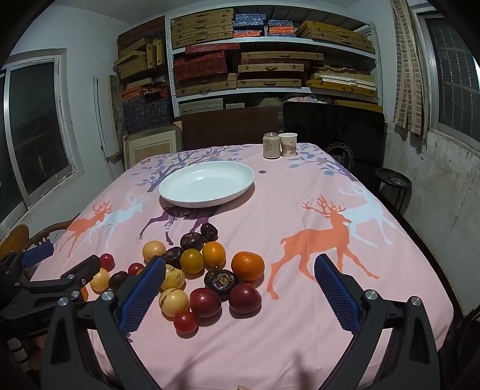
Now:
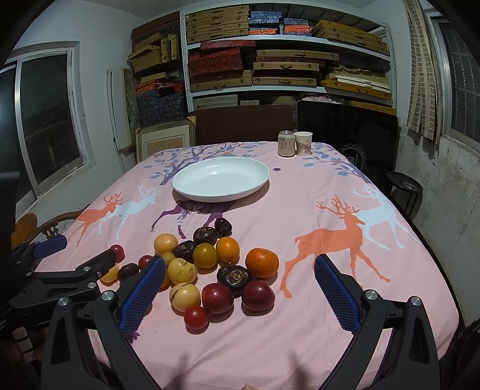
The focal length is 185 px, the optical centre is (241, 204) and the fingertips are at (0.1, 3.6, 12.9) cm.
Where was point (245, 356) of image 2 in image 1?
[236, 358]
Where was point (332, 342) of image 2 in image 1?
[321, 341]
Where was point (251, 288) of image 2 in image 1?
[237, 291]
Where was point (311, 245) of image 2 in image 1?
[297, 246]
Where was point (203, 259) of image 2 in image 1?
[190, 264]
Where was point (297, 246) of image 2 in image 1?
[283, 247]
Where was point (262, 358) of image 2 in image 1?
[252, 358]
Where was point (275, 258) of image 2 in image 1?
[260, 260]
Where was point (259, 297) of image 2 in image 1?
[245, 300]
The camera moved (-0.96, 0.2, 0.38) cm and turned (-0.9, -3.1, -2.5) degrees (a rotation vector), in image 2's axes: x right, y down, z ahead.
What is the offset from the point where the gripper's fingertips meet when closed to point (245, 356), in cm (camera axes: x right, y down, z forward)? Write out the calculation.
In image 1: (236, 358)
Lens distortion: too large to triangulate
Depth ≈ 14.7 cm
Right of the camera ≈ 0.4 cm
Down from the camera ≈ 16.1 cm
Offset = (right, down, depth) - fingertips = (0.4, 16.1, 14.7) - (0.1, 3.6, 12.9) = (0.3, 12.5, 1.8) cm
Between the fingers? no
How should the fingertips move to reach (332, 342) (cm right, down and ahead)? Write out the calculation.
In image 1: (321, 341)
Lens distortion: too large to triangulate
Depth ≈ 14.5 cm
Right of the camera ≈ 10.2 cm
Down from the camera ≈ 15.4 cm
Offset = (right, down, depth) - fingertips = (10.2, 15.4, 14.5) - (0.1, 3.6, 12.9) = (10.1, 11.8, 1.6) cm
Between the fingers? no
